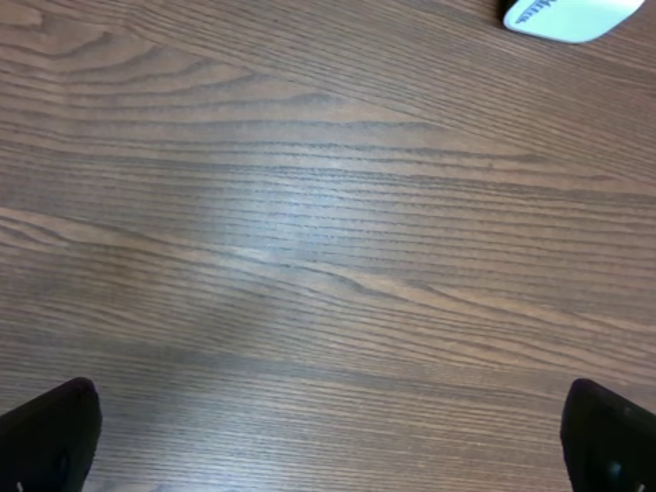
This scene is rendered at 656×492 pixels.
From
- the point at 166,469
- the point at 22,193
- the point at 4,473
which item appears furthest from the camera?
the point at 166,469

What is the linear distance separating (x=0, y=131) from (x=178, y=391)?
0.638 feet

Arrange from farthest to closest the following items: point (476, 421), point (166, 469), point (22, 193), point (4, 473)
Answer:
point (476, 421) > point (166, 469) > point (22, 193) > point (4, 473)

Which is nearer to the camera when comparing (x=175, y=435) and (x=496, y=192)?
(x=175, y=435)

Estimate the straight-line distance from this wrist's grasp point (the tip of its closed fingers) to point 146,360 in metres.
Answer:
0.227

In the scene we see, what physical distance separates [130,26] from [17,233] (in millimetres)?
148

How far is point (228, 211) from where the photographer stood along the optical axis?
0.299m

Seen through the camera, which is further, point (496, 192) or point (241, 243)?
point (496, 192)

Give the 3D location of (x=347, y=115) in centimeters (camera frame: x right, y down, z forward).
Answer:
(1.4, -9.4, 32.0)

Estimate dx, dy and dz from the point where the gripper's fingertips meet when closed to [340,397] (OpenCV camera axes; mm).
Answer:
(11, 75, 226)

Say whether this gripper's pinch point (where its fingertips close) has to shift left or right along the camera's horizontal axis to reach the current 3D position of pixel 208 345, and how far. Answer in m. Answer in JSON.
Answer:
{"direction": "left", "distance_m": 0.078}

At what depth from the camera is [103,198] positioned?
27.8 cm

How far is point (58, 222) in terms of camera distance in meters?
0.272

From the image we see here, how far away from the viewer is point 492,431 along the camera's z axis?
355mm

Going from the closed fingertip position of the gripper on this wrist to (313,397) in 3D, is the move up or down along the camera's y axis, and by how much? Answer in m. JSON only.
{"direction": "down", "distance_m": 0.074}

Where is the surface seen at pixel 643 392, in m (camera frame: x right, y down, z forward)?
(0.281, 0.131, 0.394)

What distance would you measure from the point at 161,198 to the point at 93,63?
0.094 m

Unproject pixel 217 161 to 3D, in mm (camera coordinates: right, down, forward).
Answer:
(-74, -56, 297)

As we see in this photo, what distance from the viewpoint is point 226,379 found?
300 millimetres

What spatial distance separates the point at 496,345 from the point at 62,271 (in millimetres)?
317

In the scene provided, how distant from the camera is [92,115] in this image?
0.276m

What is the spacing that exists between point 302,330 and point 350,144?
13.7cm

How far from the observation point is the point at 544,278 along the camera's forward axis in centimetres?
36.5

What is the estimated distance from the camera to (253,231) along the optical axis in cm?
30.3

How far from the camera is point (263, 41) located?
0.304 m

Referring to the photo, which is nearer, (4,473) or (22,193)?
(4,473)

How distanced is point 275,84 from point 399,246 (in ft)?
0.479
